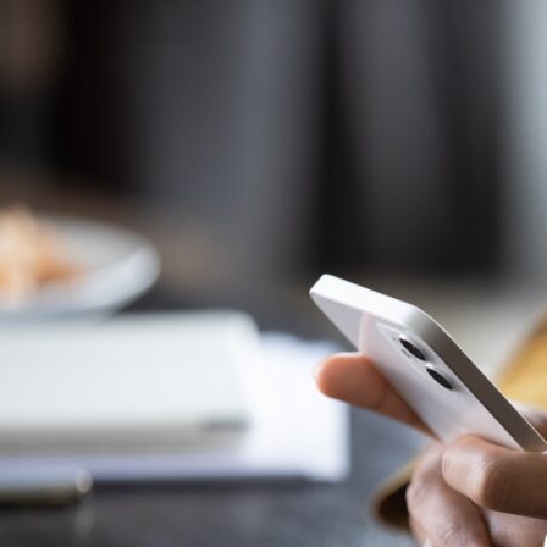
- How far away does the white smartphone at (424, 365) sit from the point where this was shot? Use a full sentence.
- The camera sees the white smartphone at (424, 365) at a depth of 71.6 cm.
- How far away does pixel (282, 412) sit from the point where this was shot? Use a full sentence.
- The camera sees pixel (282, 412) at a depth of 100.7 cm.
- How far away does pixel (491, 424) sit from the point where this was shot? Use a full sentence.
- The camera sees pixel (491, 424) at a depth of 71.7 cm.
